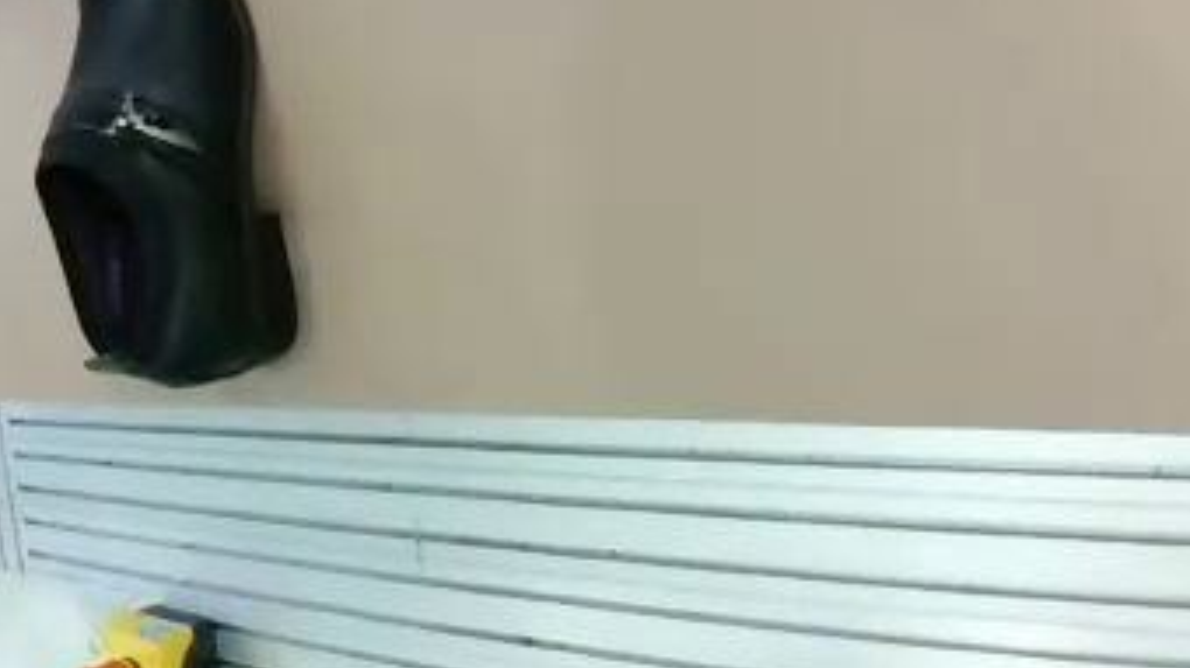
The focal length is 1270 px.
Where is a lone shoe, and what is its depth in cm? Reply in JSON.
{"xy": [159, 127], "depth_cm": 57.6}
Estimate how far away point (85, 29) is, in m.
0.61
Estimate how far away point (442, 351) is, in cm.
57.6
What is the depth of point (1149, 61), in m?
0.36
